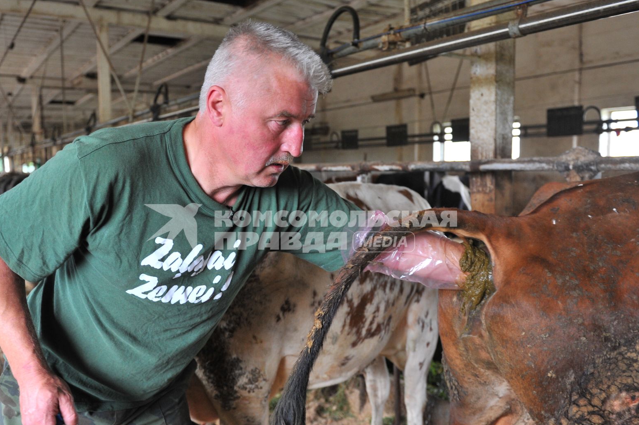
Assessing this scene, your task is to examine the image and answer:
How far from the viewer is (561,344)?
54.4 inches

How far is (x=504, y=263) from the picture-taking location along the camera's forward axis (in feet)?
5.06

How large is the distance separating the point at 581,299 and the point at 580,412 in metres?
0.28

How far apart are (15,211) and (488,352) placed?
141 cm

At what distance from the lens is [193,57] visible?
11.5 m

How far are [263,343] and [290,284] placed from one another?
26 cm

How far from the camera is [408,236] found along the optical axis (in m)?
1.81

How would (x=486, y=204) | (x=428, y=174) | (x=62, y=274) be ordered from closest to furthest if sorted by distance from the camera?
1. (x=62, y=274)
2. (x=486, y=204)
3. (x=428, y=174)

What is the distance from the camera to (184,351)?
1658 millimetres

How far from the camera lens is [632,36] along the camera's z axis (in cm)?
942

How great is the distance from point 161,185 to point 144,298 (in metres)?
0.34

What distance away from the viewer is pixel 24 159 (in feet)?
86.2

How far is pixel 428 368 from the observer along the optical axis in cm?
319

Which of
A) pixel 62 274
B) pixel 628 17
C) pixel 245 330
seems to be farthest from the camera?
pixel 628 17

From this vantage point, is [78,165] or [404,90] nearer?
[78,165]

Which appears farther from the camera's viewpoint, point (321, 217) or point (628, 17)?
point (628, 17)

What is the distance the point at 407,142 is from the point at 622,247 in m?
9.78

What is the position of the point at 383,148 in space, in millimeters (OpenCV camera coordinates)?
(1695, -1681, 14175)

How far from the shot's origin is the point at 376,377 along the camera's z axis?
3407 mm

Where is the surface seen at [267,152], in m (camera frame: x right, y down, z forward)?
(-0.14, -0.16, 1.46)

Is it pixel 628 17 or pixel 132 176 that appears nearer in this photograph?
pixel 132 176

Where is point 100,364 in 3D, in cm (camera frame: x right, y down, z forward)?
(-67, 47, 158)

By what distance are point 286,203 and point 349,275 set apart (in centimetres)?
38
